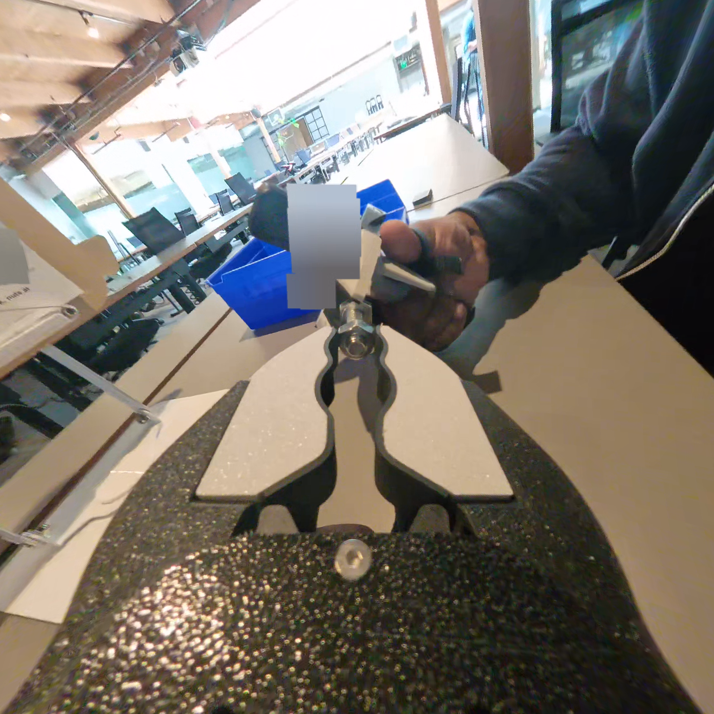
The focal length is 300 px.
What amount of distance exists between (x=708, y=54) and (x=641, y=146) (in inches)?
2.17

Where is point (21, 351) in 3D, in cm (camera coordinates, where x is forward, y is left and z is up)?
(27.1, 30.3, 0.5)

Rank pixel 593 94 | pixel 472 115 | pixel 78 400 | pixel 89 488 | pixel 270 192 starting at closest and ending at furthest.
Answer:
pixel 270 192, pixel 593 94, pixel 89 488, pixel 78 400, pixel 472 115

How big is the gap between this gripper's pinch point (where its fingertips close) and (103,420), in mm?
505

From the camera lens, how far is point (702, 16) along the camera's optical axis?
175mm

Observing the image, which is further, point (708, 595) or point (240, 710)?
point (708, 595)

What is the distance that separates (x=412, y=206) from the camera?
27.97 inches

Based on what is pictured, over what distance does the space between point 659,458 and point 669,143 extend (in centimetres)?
22.3

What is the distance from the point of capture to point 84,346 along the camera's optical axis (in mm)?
1466

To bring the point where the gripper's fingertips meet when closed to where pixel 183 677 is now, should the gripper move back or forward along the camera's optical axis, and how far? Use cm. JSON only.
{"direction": "back", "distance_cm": 10.5}

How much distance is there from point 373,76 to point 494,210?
655.0 cm

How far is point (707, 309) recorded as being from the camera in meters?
0.223

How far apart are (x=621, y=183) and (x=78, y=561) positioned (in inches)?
22.88

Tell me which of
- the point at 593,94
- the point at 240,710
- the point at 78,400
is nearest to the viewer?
the point at 240,710

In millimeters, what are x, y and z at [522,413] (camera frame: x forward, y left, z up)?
(208, -115, -39)

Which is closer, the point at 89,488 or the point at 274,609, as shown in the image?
the point at 274,609

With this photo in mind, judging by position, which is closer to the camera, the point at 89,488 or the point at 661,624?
the point at 661,624

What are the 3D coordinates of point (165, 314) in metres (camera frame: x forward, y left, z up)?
(4.156, 2.654, 0.596)

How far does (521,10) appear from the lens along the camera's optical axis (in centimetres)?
119.3

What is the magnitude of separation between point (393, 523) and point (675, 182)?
0.326 m

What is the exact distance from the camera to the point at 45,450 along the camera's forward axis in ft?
1.467

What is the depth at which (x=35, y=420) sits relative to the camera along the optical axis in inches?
57.79

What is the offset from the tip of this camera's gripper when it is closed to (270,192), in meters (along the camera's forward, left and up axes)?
(0.093, 0.068, 0.118)

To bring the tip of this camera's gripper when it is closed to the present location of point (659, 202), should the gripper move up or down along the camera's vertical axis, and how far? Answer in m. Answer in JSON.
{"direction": "up", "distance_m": 0.115}

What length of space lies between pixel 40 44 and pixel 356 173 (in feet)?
17.219

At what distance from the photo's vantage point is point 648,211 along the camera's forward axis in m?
0.256

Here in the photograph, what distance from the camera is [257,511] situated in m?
0.062
